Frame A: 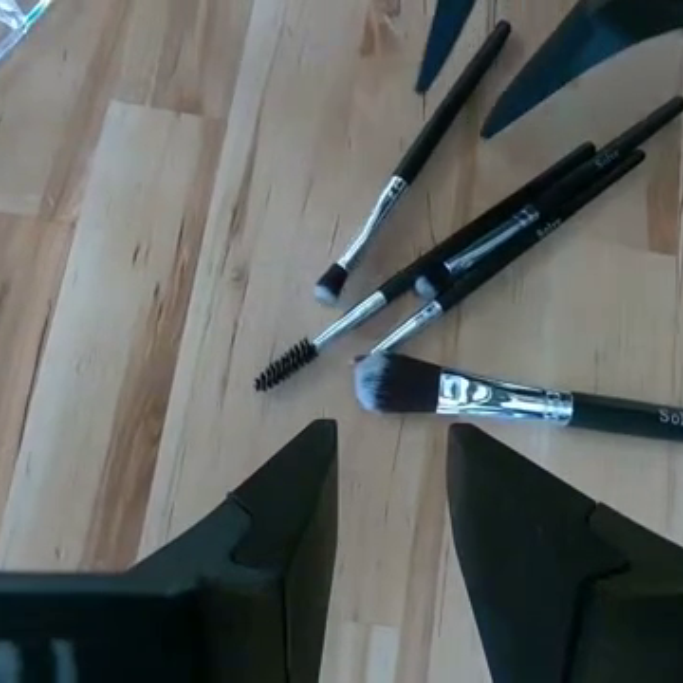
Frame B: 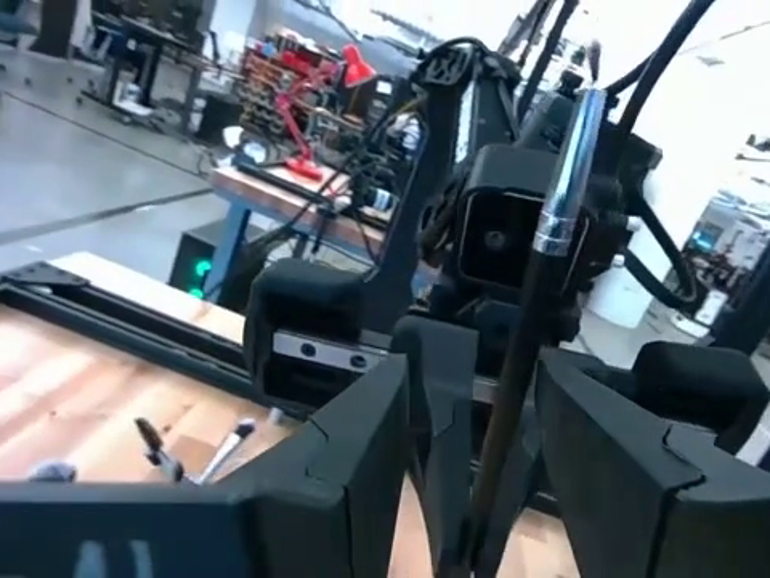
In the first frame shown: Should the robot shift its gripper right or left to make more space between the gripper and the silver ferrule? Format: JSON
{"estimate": "left"}
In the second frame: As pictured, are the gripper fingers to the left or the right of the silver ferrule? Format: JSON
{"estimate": "left"}
